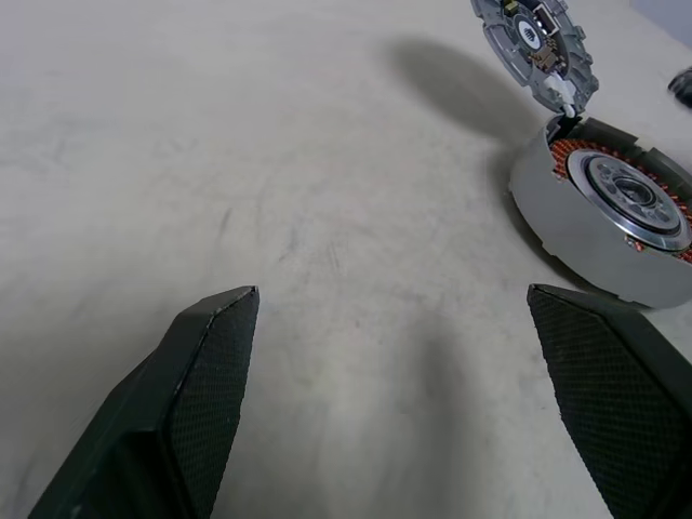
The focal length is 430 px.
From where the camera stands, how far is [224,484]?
0.264 feet

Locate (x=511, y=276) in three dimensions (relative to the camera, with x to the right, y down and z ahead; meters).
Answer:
(0.058, 0.005, 0.148)

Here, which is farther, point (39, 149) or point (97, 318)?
point (39, 149)

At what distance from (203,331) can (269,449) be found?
0.110 feet

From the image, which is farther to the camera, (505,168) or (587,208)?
(505,168)

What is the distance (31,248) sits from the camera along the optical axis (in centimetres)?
10.4

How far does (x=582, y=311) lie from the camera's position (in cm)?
7.8

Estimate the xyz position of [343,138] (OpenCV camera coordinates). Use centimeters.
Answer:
(-0.1, -4.8, 16.8)

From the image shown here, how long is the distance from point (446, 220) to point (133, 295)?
0.344 ft

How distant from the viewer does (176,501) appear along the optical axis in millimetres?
60

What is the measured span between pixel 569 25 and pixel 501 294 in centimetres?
14.8

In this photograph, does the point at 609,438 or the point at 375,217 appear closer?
the point at 609,438

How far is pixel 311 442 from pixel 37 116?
0.13m

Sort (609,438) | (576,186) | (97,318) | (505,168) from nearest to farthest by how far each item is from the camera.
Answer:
(609,438), (97,318), (576,186), (505,168)

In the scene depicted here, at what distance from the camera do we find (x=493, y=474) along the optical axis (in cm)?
10.2

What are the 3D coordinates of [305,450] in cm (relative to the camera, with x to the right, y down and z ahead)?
(-0.9, 4.1, 9.2)

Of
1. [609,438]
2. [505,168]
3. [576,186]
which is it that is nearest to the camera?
[609,438]

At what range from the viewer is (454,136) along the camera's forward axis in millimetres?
194

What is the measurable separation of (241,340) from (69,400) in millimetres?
34

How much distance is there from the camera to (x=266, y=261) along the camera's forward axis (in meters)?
0.12

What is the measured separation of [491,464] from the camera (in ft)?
0.34

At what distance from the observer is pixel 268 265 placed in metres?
0.12
